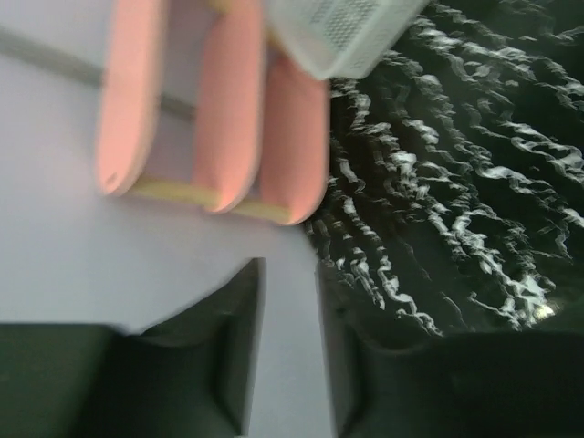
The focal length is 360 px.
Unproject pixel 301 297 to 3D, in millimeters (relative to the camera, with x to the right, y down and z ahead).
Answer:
(14, 133, 627)

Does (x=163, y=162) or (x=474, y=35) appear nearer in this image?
(x=474, y=35)

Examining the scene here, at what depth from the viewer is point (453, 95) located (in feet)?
1.734

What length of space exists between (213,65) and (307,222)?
13.67 inches

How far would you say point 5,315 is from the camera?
0.340 m

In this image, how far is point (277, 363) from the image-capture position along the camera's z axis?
0.503 m

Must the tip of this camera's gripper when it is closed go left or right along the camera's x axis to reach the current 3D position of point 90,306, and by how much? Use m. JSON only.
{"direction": "left", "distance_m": 0.225}

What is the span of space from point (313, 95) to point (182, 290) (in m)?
0.447

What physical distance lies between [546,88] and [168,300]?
1.815ft

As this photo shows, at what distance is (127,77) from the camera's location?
1.584ft

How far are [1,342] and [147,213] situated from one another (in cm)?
54.2

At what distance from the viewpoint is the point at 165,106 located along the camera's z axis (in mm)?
752

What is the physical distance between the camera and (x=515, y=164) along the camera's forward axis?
1.506 feet

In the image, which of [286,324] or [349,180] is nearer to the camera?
[286,324]

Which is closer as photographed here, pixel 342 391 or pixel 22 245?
pixel 342 391

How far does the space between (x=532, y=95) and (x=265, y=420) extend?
53.3 centimetres

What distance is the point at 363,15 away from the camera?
2.181 ft

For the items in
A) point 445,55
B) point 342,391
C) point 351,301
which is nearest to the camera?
point 342,391

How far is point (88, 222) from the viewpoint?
464 mm

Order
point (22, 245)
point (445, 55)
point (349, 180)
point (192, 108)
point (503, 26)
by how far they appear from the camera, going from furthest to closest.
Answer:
point (192, 108) > point (349, 180) > point (445, 55) > point (503, 26) > point (22, 245)

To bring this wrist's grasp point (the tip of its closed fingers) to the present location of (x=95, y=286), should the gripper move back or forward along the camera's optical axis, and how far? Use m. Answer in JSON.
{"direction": "forward", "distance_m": 0.263}

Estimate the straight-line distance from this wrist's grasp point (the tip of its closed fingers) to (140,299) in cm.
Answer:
35.2

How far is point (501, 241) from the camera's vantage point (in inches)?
18.07

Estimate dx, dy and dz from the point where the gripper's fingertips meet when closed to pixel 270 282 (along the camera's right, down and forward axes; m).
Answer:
(-0.037, 0.083, 0.457)

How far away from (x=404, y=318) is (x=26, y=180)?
55.3 centimetres

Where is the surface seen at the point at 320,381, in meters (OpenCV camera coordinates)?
(0.041, 0.238, 0.529)

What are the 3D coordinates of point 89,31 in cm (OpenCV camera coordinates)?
(-35.9, -33.7, 62.0)
